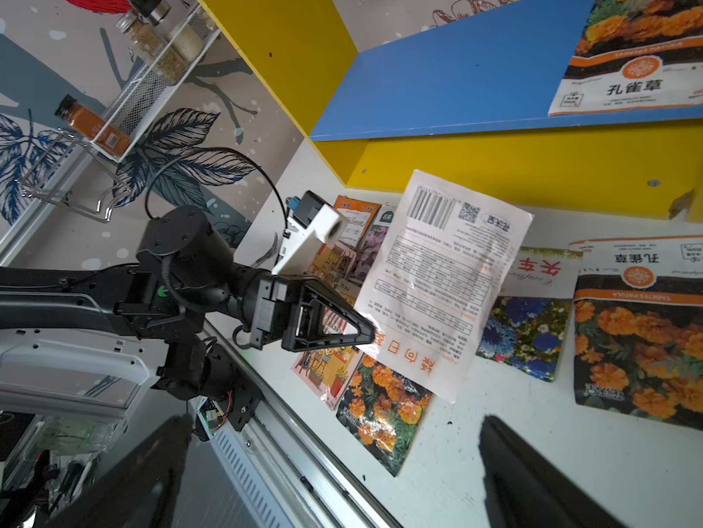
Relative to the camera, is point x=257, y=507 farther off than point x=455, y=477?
yes

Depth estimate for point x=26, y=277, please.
282 mm

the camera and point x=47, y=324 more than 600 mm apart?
no

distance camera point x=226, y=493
465 mm

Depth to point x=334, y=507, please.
380 mm

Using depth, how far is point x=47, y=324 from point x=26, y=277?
49 mm

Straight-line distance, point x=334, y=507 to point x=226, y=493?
205 mm

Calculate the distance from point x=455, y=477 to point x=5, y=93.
892 mm

